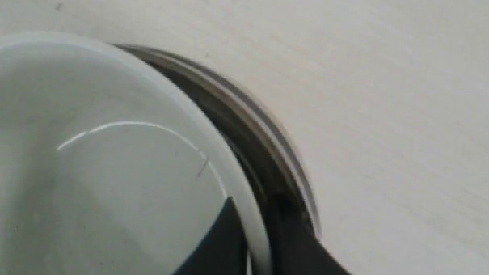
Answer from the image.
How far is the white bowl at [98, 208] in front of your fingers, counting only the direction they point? about 3.6 centimeters
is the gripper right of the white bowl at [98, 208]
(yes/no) yes
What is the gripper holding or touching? Apparently the white bowl's rim
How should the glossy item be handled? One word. Gently
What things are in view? A white bowl or cup, a round metallic-rimmed object partly beneath it, dark gripper fingers and a pale surface.
